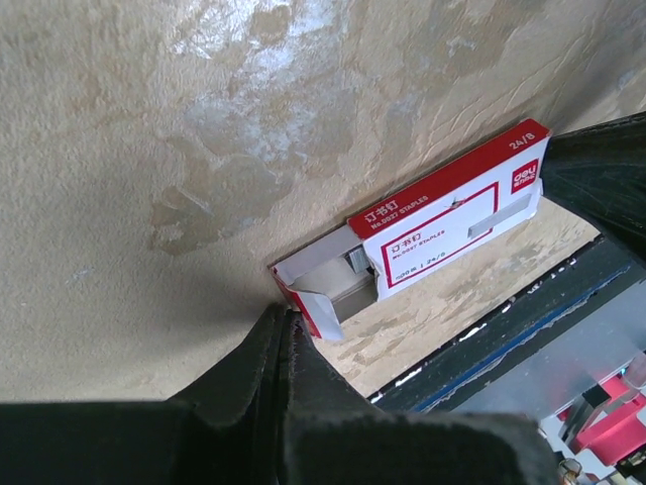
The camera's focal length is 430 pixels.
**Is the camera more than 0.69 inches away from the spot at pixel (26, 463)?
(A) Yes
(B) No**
A

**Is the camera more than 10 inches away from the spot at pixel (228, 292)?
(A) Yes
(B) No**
B

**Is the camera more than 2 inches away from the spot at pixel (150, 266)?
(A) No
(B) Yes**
B

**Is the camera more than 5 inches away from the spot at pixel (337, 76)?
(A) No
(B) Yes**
A

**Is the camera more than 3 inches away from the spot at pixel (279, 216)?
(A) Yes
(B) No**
A

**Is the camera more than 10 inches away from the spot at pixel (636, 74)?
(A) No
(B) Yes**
A

